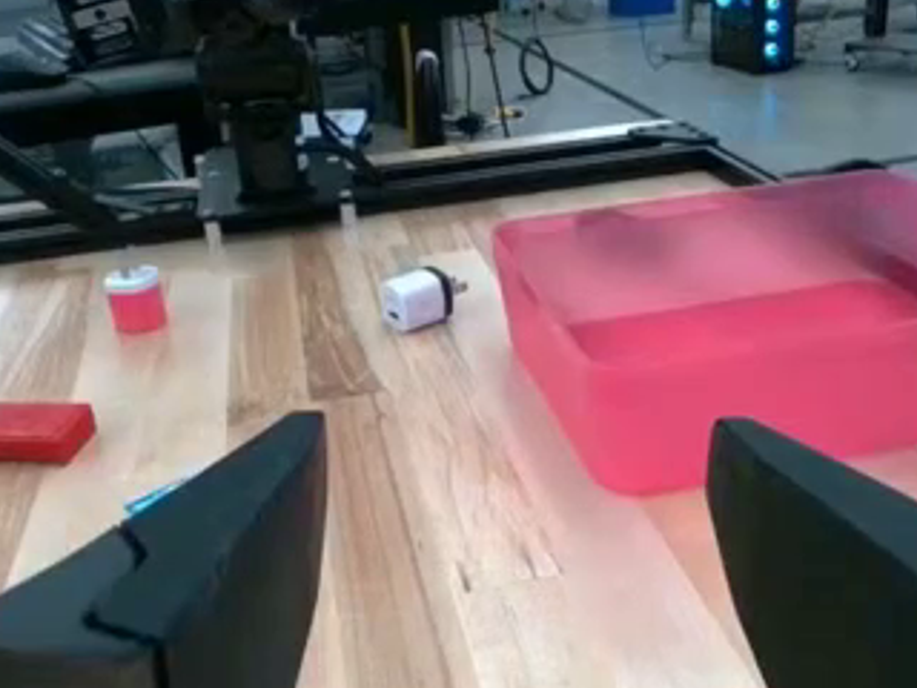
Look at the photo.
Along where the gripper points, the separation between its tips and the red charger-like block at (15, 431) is 31.0 cm.
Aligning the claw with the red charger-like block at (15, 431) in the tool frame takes 21.9 cm to the left and 16.9 cm down.
